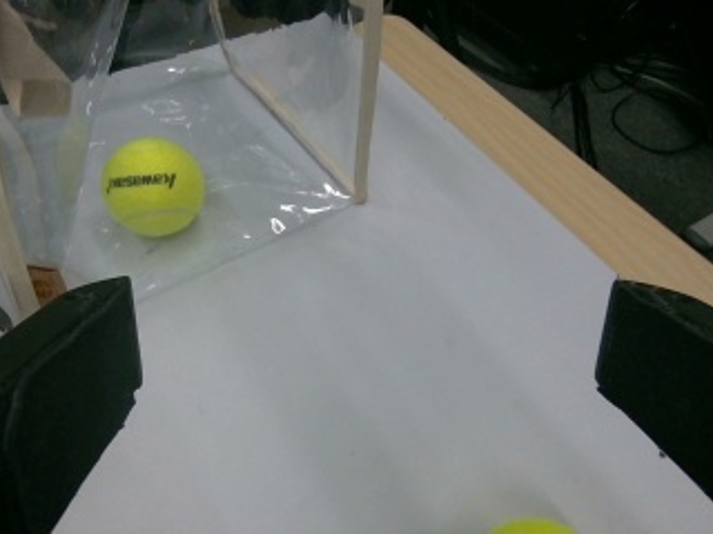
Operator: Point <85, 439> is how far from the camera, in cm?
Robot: 6.8 cm
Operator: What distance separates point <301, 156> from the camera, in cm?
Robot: 40.3 cm
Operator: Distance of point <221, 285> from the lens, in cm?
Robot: 32.6 cm
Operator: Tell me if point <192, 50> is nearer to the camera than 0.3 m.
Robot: no
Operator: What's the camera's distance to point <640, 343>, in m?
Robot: 0.085 m
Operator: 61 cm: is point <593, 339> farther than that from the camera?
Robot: no
